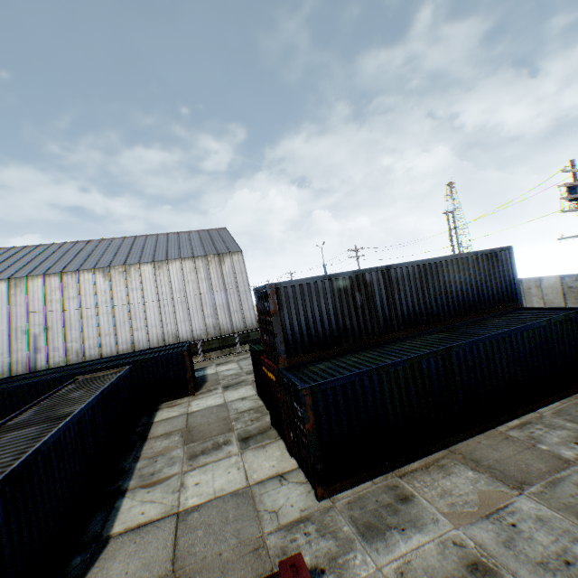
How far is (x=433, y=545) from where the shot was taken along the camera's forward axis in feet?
19.4

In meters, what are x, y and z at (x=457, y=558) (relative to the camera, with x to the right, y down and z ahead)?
(3.24, 5.19, 5.56)

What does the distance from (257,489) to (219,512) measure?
3.91ft

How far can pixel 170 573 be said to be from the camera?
6.27 metres

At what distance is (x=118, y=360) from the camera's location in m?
19.6

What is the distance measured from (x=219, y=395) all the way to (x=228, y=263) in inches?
767

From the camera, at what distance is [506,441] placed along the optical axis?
8.80 m

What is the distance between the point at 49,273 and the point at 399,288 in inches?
1340

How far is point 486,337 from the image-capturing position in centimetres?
975

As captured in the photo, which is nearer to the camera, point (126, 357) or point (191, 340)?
point (126, 357)

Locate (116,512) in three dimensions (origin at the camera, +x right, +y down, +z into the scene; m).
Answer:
(-5.10, 6.63, 8.57)

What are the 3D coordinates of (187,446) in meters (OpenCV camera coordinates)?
(-4.19, 6.49, 11.91)

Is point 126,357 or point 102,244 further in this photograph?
point 102,244

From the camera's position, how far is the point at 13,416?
9.80 meters

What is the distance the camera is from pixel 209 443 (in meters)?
11.8

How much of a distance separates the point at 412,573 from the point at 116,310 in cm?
3203

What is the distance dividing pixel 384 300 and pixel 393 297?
464 millimetres

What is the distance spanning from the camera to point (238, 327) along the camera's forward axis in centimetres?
3272

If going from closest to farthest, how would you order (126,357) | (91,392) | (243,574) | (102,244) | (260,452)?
(243,574)
(260,452)
(91,392)
(126,357)
(102,244)

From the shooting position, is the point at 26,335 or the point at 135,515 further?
the point at 26,335

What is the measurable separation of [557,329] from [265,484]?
11858 mm

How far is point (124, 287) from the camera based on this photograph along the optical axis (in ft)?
101

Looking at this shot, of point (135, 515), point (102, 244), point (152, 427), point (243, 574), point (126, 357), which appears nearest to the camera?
point (243, 574)
